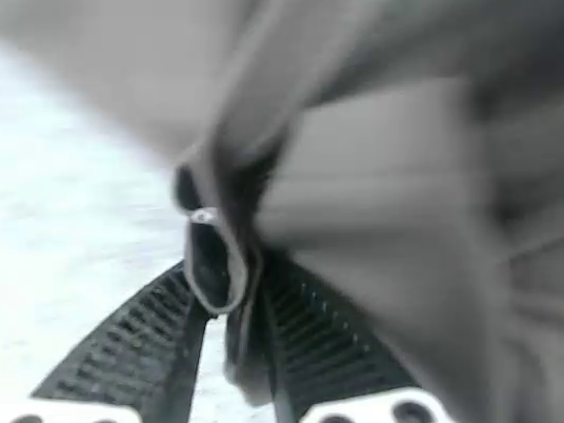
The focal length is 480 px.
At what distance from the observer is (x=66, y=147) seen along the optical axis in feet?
0.411

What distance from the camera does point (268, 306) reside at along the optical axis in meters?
0.110

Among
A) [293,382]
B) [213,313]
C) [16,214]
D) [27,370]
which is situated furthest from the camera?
[27,370]

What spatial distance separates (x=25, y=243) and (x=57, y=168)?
3.1 cm

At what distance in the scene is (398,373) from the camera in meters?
0.089

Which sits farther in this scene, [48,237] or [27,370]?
[27,370]

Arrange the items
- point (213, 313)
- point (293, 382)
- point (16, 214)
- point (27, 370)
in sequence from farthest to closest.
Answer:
1. point (27, 370)
2. point (16, 214)
3. point (213, 313)
4. point (293, 382)

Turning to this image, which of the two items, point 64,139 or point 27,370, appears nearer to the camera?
point 64,139

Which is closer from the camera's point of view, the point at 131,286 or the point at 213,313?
the point at 213,313

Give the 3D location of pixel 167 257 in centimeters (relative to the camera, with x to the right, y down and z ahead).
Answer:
(-3.5, 1.4, 14.4)

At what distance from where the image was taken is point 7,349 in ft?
0.561

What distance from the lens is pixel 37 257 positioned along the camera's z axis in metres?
0.146

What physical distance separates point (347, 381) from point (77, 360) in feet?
0.163

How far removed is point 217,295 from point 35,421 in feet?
0.167

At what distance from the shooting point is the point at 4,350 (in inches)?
6.74

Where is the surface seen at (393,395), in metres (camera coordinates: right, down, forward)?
(0.018, 0.030, 0.082)

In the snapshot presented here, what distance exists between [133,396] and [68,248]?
0.250ft

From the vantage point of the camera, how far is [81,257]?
0.478 ft

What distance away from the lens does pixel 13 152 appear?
0.415 feet

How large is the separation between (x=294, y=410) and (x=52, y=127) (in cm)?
9.2

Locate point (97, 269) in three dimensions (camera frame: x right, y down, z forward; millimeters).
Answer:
(-58, 18, 148)

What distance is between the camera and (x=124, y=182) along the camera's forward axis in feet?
0.426
